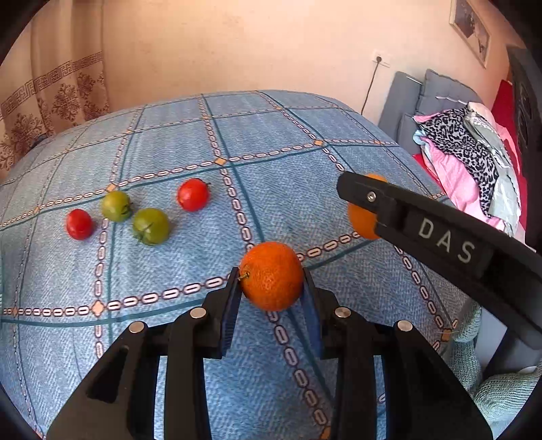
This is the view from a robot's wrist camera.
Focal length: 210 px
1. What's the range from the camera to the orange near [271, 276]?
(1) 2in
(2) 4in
2
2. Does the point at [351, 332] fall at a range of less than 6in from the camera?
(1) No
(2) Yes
2
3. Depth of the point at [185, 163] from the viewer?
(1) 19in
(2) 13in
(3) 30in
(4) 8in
4
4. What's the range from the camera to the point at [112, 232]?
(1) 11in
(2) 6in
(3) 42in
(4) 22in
2
